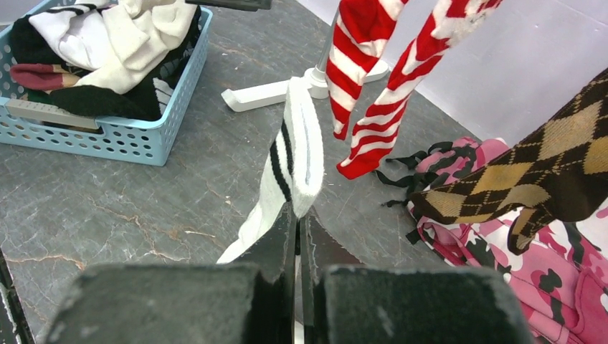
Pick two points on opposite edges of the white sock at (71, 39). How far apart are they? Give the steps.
Real size ≈ 6.3 cm
Opposite edges: (51, 47), (105, 26)
Apparent size = √((105 − 51)² + (47 − 26)²) = 58 px
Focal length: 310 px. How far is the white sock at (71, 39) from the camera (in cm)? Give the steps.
Distance = focal length × real size / apparent size = 310 × 6.3 / 58 = 33.7 cm
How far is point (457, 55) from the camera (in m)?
0.612
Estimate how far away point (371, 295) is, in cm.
3.1
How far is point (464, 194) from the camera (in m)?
0.299
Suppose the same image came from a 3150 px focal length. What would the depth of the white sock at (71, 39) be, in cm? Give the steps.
Distance = focal length × real size / apparent size = 3150 × 6.3 / 58 = 342.2 cm
